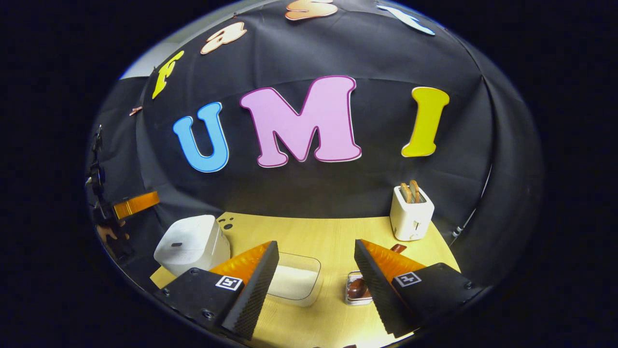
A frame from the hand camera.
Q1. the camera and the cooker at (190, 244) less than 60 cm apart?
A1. Yes

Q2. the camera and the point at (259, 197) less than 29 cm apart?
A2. No

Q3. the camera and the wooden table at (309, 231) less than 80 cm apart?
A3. Yes

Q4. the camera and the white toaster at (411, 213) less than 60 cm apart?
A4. Yes

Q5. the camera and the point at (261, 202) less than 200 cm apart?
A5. Yes

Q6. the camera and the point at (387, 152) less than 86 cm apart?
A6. Yes

